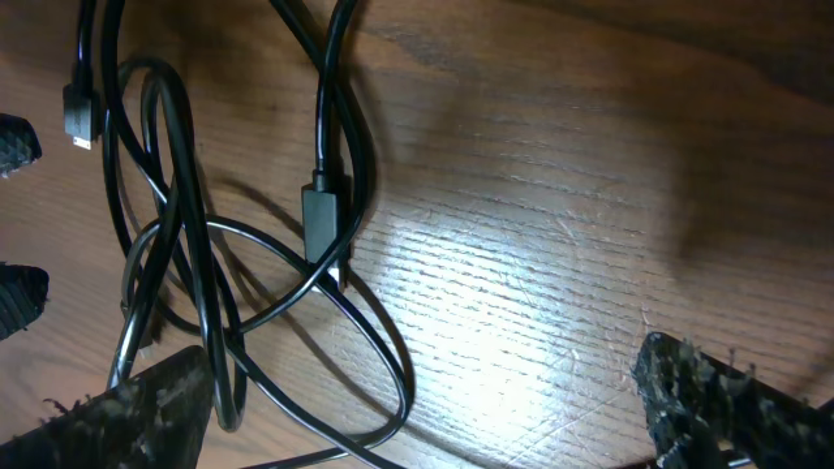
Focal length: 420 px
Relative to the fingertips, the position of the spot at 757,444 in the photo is lower.
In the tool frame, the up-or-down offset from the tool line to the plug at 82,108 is 4.8 centimeters up.
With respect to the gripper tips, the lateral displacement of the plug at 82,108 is 12.8 centimeters to the left.
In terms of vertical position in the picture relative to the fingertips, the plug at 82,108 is further up.
